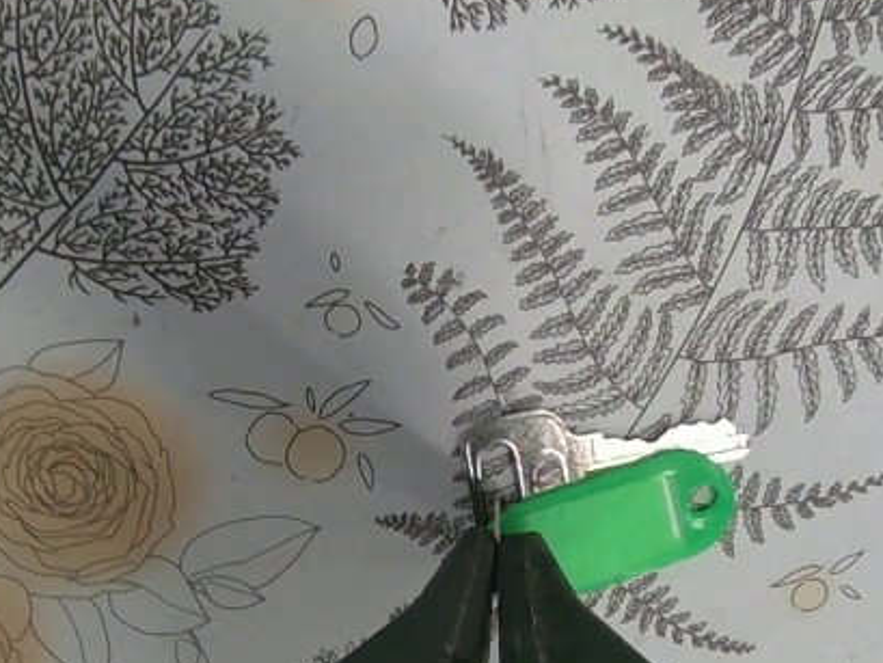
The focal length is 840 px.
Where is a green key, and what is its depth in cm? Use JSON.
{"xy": [625, 521], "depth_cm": 15.3}
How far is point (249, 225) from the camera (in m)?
0.139
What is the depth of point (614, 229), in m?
0.145
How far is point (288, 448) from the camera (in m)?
0.149
